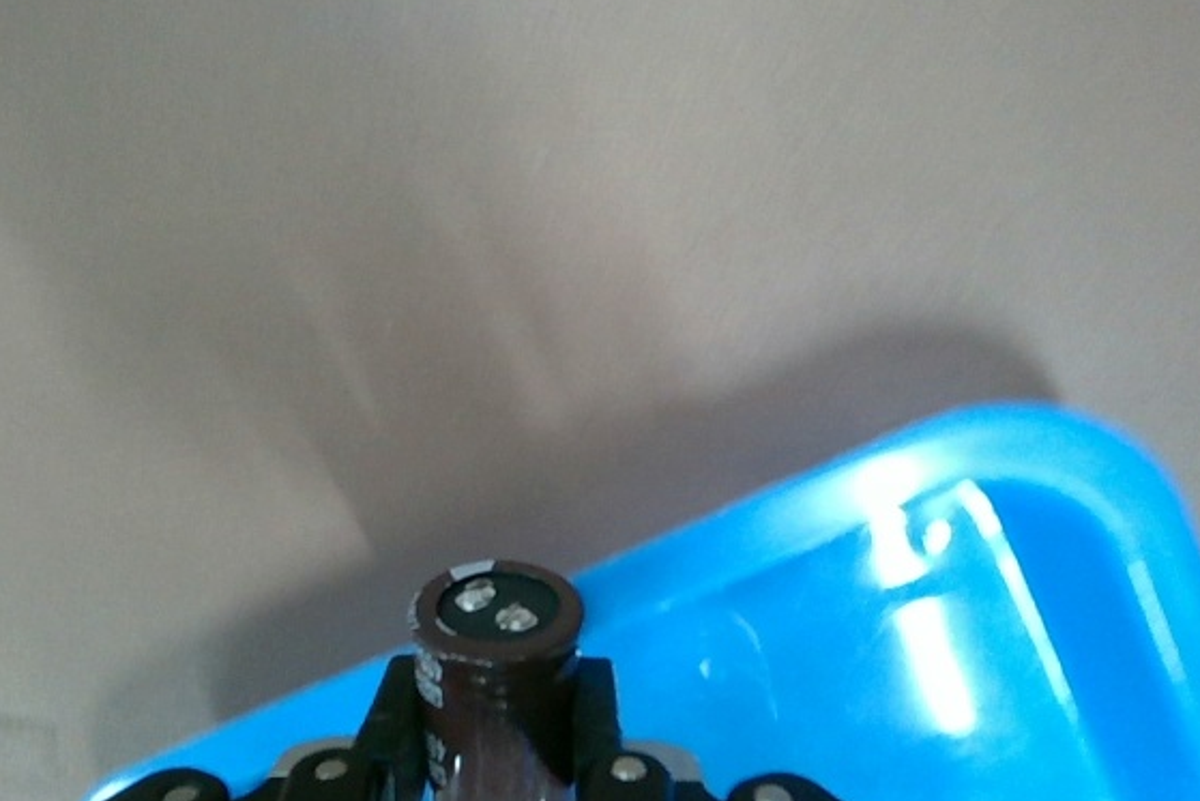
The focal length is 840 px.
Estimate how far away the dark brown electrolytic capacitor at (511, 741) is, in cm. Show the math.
Physical size ≈ 2.3 cm
Endpoints: (429, 747), (570, 737)
Apparent size = √((570 − 429)² + (747 − 737)²) = 141 px
Distance from the camera = focal length × physical size / apparent size = 840 × 2.3 / 141 = 13.7 cm
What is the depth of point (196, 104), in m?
0.177
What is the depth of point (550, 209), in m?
0.176
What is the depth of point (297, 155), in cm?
17.8
